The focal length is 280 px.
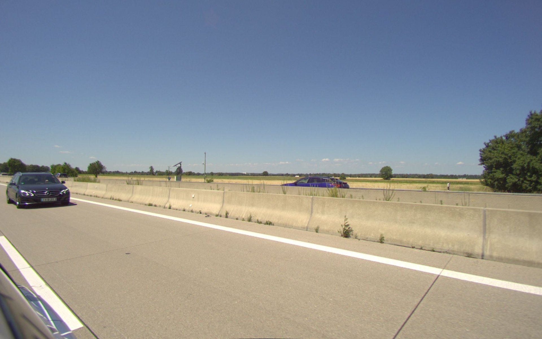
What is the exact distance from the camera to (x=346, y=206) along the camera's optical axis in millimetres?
6555

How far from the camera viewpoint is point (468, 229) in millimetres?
5010

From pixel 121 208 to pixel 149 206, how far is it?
3.57ft

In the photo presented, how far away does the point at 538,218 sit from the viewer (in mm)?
4400

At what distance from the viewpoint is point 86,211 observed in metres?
11.0

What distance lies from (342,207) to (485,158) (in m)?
29.0

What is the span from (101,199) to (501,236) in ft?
57.2

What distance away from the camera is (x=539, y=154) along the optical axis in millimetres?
25200

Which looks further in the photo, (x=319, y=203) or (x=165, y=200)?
(x=165, y=200)

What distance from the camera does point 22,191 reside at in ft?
46.8

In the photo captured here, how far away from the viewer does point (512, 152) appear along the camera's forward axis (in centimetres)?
2490

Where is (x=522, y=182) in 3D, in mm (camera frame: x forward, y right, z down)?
(24070, 21806, 1134)

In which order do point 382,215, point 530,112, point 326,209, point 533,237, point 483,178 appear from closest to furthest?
point 533,237
point 382,215
point 326,209
point 530,112
point 483,178

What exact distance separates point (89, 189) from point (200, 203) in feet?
39.9

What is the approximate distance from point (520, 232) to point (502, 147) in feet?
91.3

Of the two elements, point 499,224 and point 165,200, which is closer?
point 499,224

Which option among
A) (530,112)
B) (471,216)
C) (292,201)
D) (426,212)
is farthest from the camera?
(530,112)

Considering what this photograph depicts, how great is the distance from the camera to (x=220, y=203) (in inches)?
374

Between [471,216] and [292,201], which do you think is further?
[292,201]

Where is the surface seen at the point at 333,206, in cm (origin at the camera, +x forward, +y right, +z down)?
(677, 160, 89)

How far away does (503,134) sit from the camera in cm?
2689

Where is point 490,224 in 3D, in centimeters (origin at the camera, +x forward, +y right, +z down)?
(482, 383, 92)

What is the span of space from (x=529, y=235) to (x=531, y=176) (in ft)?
85.7
